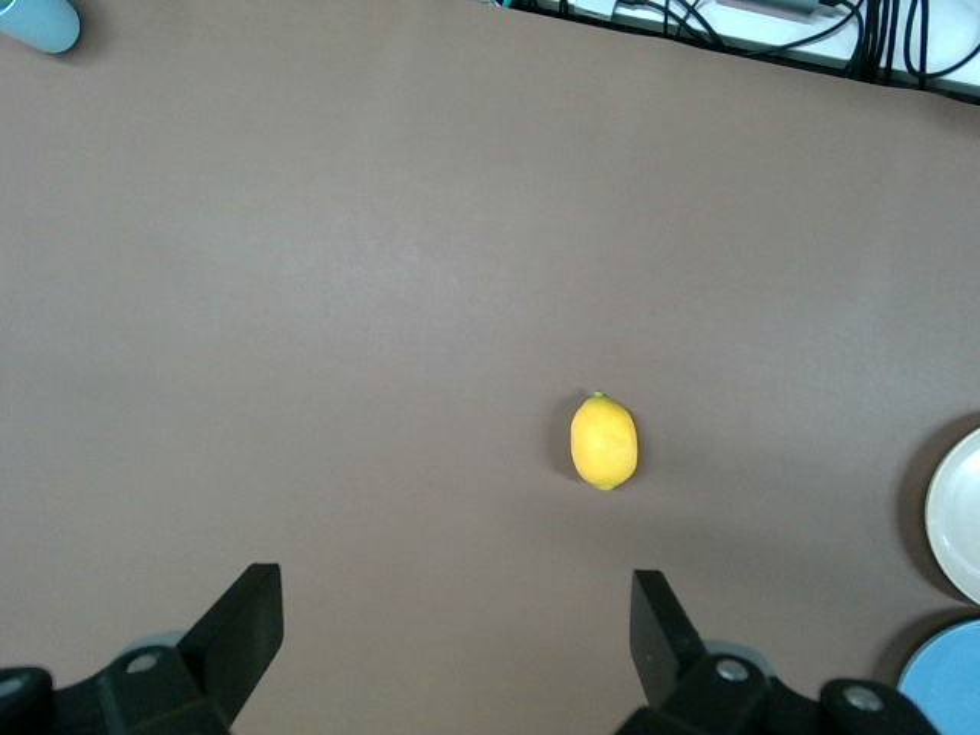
does the gripper's pointing line pass within 2 inches of the lemon
Answer:
No.
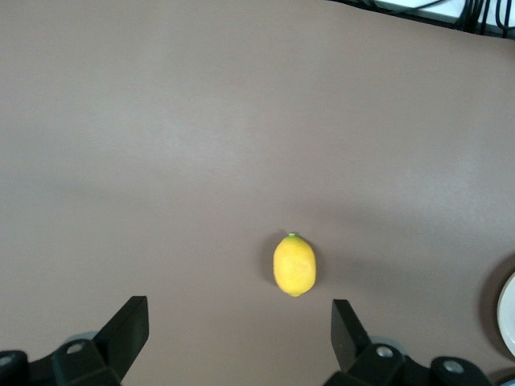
does the gripper's pointing line pass within 2 inches of the lemon
Answer:
No.
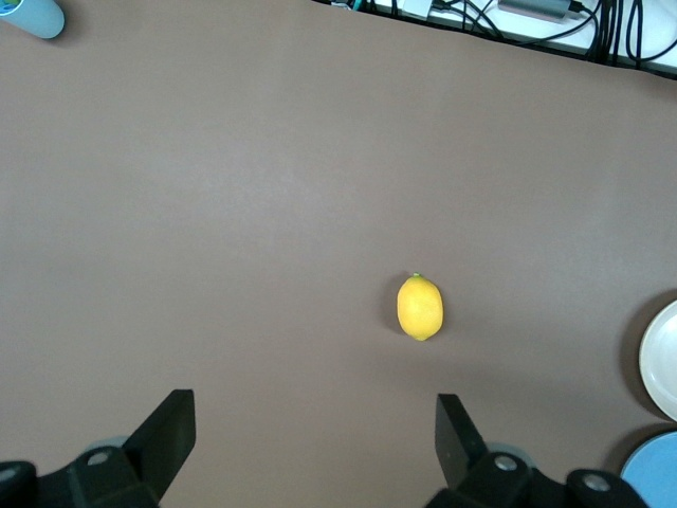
does the gripper's pointing line pass within 2 inches of the lemon
Answer:
No.
